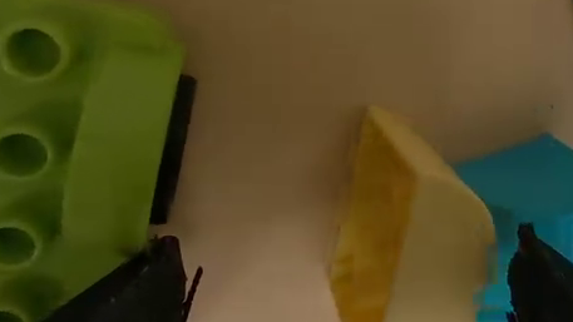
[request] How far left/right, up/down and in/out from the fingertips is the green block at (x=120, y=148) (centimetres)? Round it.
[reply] Left by 4 centimetres, then up by 3 centimetres, then back by 0 centimetres
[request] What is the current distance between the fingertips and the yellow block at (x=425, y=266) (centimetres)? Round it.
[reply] 2 centimetres
